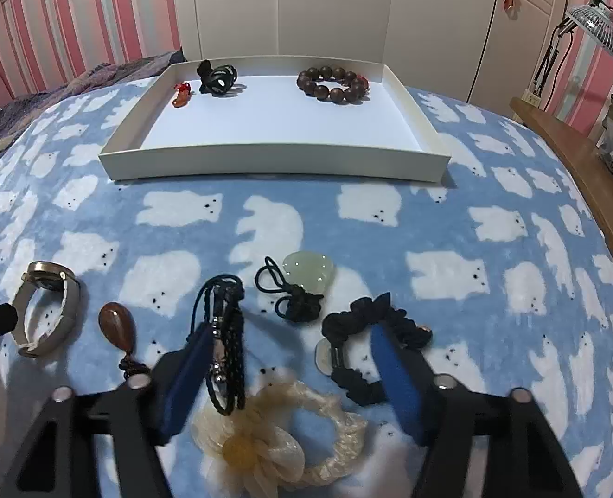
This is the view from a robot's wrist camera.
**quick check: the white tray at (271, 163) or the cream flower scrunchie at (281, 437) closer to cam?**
cream flower scrunchie

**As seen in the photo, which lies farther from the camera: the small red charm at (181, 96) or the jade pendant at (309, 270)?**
small red charm

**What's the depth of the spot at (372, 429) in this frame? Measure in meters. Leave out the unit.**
0.138

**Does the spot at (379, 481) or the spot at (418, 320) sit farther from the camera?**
spot at (418, 320)

